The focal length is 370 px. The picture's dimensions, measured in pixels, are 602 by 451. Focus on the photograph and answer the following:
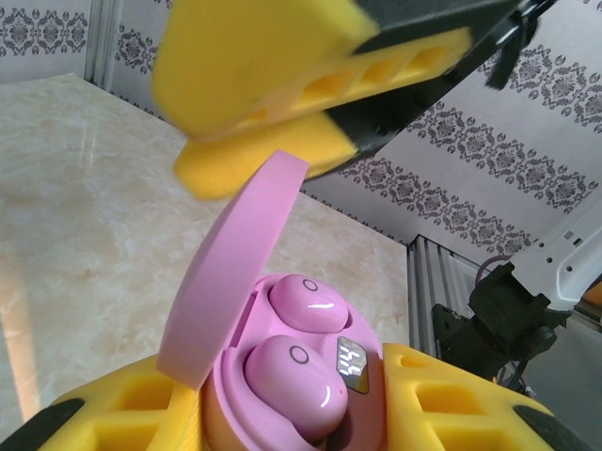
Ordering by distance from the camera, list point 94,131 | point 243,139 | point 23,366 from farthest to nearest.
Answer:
point 94,131
point 23,366
point 243,139

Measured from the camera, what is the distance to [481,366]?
440 millimetres

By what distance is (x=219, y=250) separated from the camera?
0.061 m

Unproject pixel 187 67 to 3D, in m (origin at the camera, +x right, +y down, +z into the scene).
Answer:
(-0.019, -0.029, 0.067)

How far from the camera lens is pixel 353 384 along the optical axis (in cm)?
7.8

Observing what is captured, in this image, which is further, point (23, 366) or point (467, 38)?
point (23, 366)

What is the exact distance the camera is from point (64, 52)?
662 mm

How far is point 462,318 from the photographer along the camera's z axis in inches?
21.72

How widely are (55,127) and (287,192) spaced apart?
0.596 meters

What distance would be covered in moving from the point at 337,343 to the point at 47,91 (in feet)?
2.333

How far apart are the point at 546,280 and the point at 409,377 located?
376 millimetres

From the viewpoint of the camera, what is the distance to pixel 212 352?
63mm

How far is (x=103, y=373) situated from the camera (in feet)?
0.963

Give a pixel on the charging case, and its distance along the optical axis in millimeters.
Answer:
(365,413), 72 millimeters

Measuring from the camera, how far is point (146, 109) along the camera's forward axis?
0.772 meters

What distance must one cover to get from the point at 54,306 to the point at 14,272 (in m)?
0.053

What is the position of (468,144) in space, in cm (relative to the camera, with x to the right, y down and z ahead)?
(30.7, -14.9, 64.8)

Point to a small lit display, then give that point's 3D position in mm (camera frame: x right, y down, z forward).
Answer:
[350, 357], at (13, 30, 85)

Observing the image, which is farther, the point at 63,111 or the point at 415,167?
the point at 415,167
